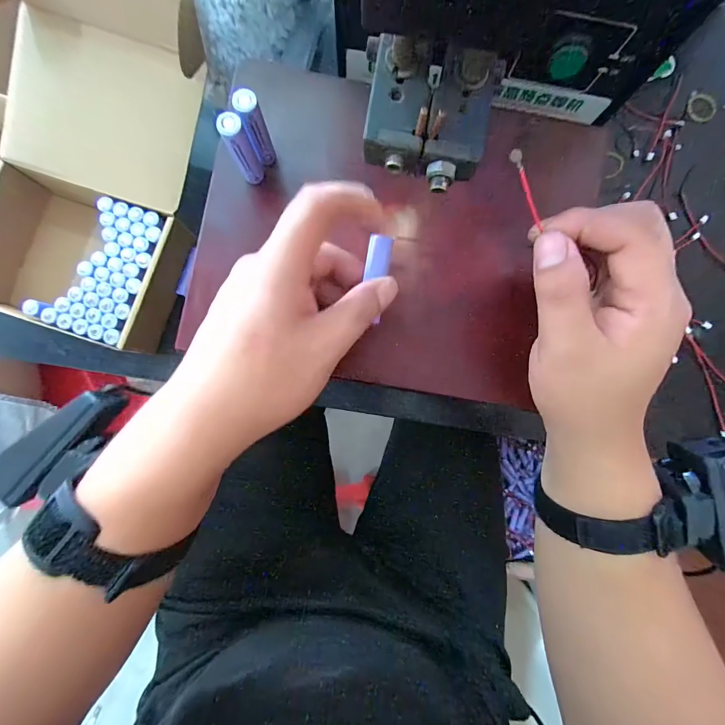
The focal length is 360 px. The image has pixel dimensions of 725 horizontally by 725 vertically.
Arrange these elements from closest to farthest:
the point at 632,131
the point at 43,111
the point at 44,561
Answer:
the point at 44,561, the point at 43,111, the point at 632,131

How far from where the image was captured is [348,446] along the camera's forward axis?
1.053 m

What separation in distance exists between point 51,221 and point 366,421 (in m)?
0.844

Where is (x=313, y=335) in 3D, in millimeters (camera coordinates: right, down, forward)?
(-24, -14, 176)

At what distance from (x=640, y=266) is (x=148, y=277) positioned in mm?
354

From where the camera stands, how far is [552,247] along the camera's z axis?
0.170m

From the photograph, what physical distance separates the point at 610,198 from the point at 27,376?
30.85 inches

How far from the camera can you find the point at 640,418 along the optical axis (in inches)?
7.88

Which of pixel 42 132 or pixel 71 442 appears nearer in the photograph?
pixel 71 442

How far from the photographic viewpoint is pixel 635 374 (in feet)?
0.592

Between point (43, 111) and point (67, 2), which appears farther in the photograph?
point (43, 111)

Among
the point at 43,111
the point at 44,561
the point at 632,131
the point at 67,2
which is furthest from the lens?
the point at 632,131

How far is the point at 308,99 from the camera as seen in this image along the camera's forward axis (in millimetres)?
306

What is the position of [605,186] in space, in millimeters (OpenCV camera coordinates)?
(271, -196, 391)

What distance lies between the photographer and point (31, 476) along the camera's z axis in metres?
0.192

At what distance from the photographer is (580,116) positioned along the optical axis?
0.977 ft

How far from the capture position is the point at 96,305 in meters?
0.317

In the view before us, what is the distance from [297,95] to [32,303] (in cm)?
29.6

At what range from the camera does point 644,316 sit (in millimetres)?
159

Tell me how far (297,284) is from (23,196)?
36.1cm

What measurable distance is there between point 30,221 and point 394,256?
372 mm

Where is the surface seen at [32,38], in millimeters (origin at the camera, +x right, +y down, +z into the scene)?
(-279, -275, 298)

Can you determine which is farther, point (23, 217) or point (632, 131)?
point (632, 131)
